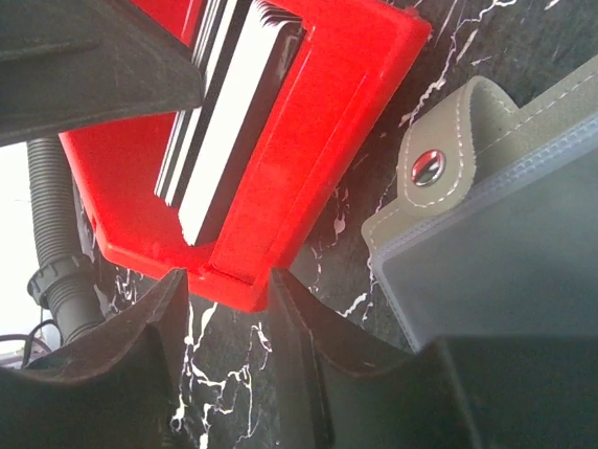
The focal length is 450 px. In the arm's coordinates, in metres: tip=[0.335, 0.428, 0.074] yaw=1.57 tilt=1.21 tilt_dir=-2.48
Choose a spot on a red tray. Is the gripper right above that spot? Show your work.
Red tray: at (366, 37)
Going straight down, the gripper lands at: (344, 264)
Offset right in the image ≈ 0.048 m
Offset up in the image ≈ 0.065 m
Image right, in the arm's axes = (cos(yaw), sin(yaw)) = (cos(1.57), sin(1.57)) = (0.001, 1.000)
Image up, in the arm's axes = (-sin(yaw), cos(yaw)) = (-1.000, 0.001)
Move = offset right * image right + offset up * image up = 0.048 * (0.001, 1.000) + 0.065 * (-1.000, 0.001) = (-0.065, 0.048) m
New position = tip + move = (0.335, 0.428) + (-0.065, 0.048) = (0.270, 0.476) m
Distance to move = sqrt((-0.065)^2 + 0.048^2) = 0.081 m
Lined up (within 0.02 m)? 0.081 >= 0.02, so no
